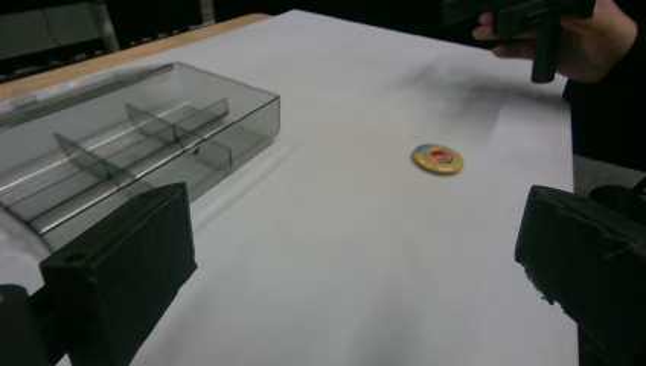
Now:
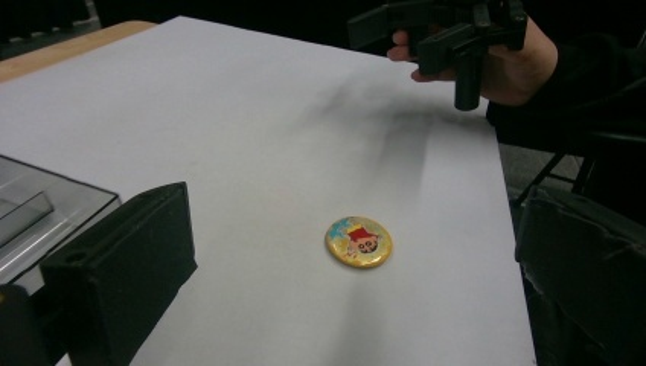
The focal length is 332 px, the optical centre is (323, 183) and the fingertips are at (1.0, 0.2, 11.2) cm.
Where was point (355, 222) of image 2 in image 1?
[436, 146]
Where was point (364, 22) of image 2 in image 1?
[457, 3]
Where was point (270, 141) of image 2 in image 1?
[367, 95]
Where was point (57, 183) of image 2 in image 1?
[235, 91]
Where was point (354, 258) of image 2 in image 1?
[433, 165]
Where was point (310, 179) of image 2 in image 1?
[399, 120]
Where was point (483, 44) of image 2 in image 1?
[556, 13]
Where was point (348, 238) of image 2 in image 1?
[429, 154]
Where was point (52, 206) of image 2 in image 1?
[227, 110]
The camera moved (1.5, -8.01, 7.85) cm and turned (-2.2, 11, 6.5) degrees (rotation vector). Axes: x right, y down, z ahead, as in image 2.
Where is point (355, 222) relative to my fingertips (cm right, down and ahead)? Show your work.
Match in image 1: (436, 146)
Lens distortion: small
Without the rotation = (436, 146) rotated by (2.2, -11, -6.5) degrees = (364, 126)
Shift in y = 126 - 222 = -96 px
Pixels from centre = 126 - 183 = -57 px
Depth = (focal length · move down - pixels from centre · move ahead) / shift = (332 · (-8.01) - (-57) · 7.85) / (-96) = (-2659.32 - (-447.45)) / (-96) = -2211.87 / (-96) = 23.0 cm
Right of the camera = (x - centre x) · depth / focal length = (355 - 323) · 23.0 / 332 = 2.2 cm
Down from the camera = (y - centre y) · depth / focal length = (222 - 183) · 23.0 / 332 = 2.7 cm
From the fingertips = (right, down, depth) - fingertips = (2.2, 2.7, 23.0) - (1.0, 0.2, 11.2) = (1.2, 2.5, 11.8) cm
If I closed now, would that point be between the fingertips? no
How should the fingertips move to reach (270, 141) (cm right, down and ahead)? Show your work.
Match in image 1: (367, 95)
Lens distortion: small
Without the rotation = (367, 95) rotated by (2.2, -11, -6.5) degrees = (292, 81)
Shift in y = 81 - 141 = -60 px
Pixels from centre = 81 - 183 = -102 px
Depth = (focal length · move down - pixels from centre · move ahead) / shift = (332 · (-8.01) - (-102) · 7.85) / (-60) = (-2659.32 - (-800.7)) / (-60) = -1858.62 / (-60) = 31.0 cm
Right of the camera = (x - centre x) · depth / focal length = (270 - 323) · 31.0 / 332 = -4.9 cm
Down from the camera = (y - centre y) · depth / focal length = (141 - 183) · 31.0 / 332 = -3.9 cm
From the fingertips = (right, down, depth) - fingertips = (-4.9, -3.9, 31.0) - (1.0, 0.2, 11.2) = (-5.9, -4.1, 19.8) cm
If I closed now, would that point be between the fingertips? no
